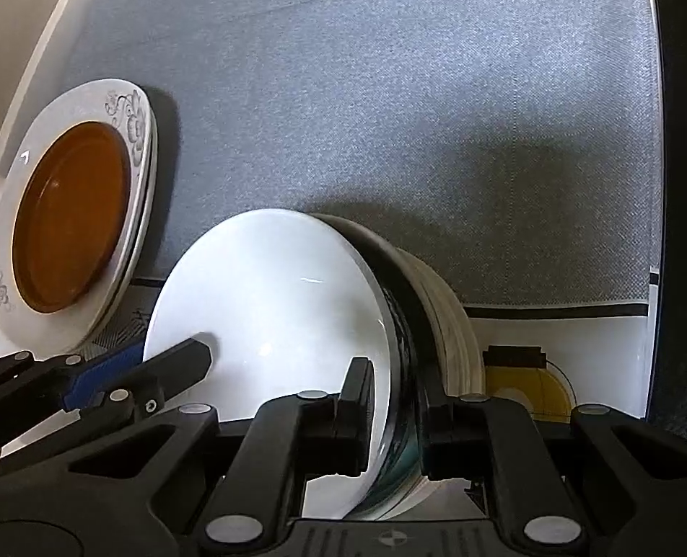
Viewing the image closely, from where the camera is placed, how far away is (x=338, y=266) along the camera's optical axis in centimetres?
15.3

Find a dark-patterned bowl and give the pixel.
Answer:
[402, 312]

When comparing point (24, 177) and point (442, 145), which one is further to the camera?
point (24, 177)

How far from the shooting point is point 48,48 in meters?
0.434

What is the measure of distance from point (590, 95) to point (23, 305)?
1.400 feet

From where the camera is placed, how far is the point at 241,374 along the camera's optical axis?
18.9 cm

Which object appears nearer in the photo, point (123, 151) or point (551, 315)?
point (551, 315)

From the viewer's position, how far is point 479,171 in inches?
10.26

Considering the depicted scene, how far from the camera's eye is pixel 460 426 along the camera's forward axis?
94mm

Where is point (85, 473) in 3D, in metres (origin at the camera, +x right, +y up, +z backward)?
(-0.039, -0.030, -0.071)

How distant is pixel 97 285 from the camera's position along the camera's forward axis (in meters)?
0.344

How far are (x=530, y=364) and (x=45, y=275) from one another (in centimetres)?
35.9

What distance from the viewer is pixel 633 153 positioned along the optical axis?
216 mm

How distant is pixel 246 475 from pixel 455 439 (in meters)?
0.037

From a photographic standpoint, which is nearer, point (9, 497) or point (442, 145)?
point (9, 497)

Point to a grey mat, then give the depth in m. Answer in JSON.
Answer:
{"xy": [400, 51], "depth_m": 0.298}

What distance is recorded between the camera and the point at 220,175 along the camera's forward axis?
0.342 m

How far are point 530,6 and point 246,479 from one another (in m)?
0.291

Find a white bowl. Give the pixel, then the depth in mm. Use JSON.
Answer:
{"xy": [270, 296], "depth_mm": 177}

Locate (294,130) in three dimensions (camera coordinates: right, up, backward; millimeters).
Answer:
(-31, 91, -323)

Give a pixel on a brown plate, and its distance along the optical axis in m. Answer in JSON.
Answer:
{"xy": [71, 213], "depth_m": 0.386}
